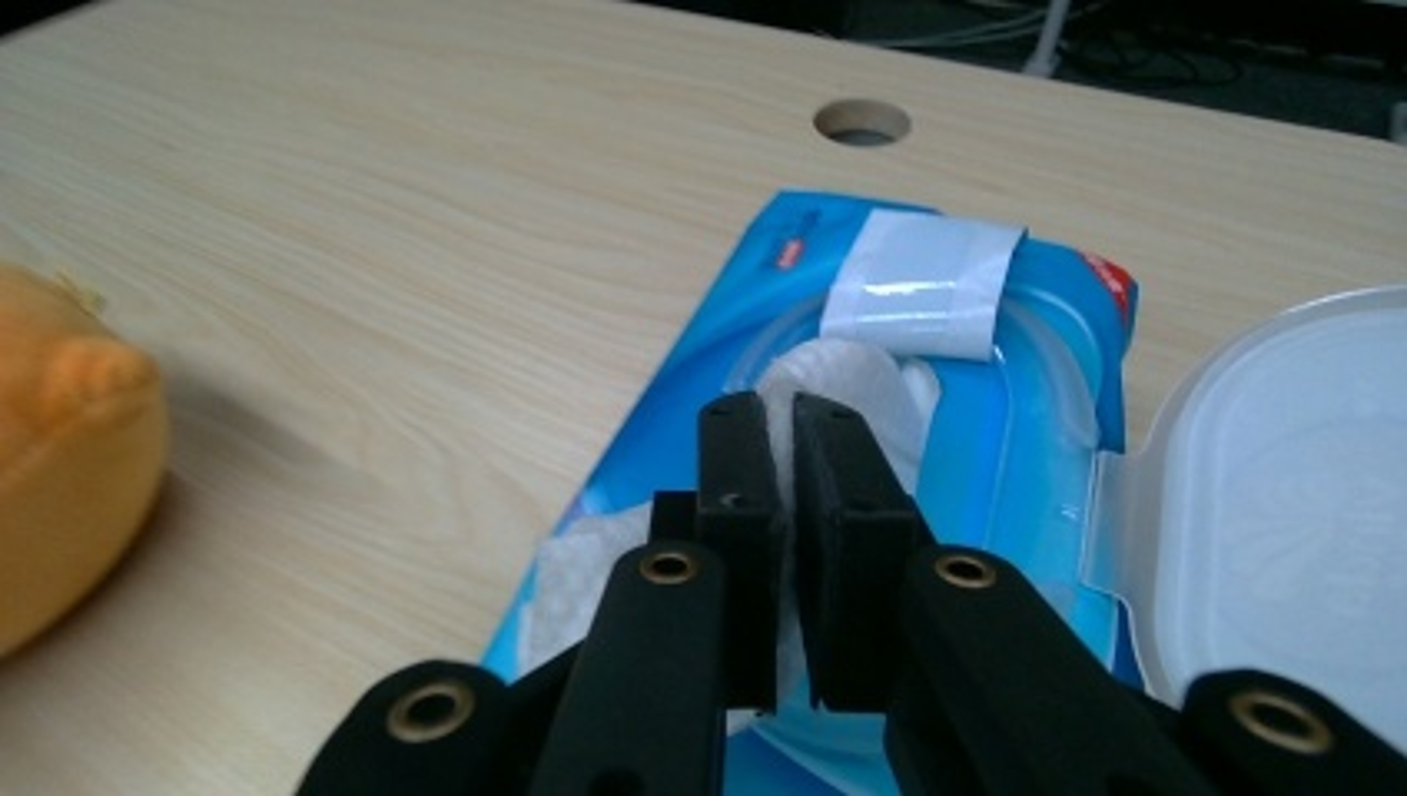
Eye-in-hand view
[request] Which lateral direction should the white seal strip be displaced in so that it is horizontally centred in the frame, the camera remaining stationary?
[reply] left
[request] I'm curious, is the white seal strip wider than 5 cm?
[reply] No
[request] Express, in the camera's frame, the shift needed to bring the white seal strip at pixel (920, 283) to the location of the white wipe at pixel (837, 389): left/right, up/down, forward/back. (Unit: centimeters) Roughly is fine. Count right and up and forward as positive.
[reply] -3, -2, -5
